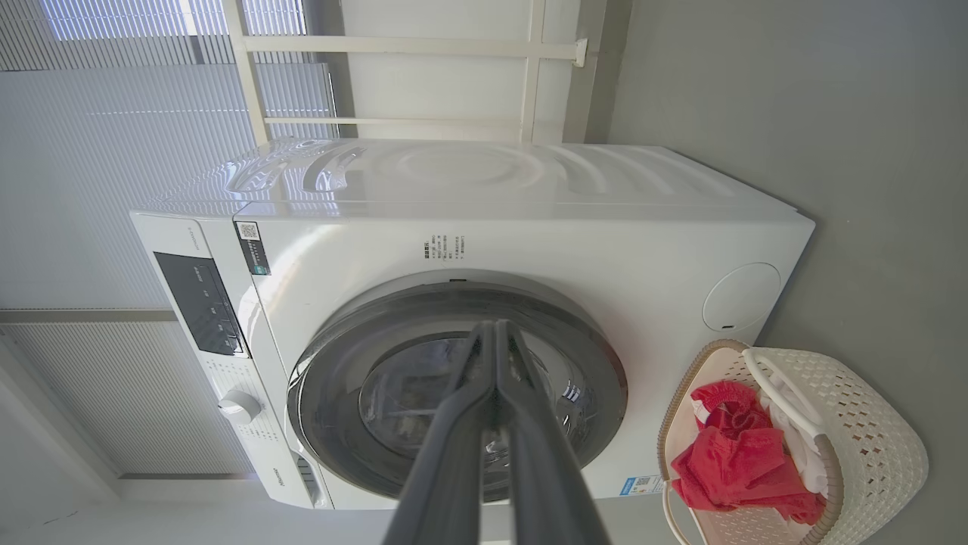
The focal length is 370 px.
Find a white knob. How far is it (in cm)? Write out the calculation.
Location: (240, 407)
Edge pixels: (225, 394), (252, 419)
Apparent size = sqrt((252 - 225)^2 + (419 - 394)^2) = 37 px
Actual size ≈ 4.9 cm
Depth = focal length * actual size / apparent size = 370 * 4.9 / 37 = 49.0 cm
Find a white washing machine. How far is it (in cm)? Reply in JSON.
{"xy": [337, 252], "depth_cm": 39.0}
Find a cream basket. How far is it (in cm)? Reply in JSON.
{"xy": [868, 443], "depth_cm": 28.3}
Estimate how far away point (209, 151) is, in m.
1.032
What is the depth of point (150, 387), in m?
1.423
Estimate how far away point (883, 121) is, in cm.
35.2
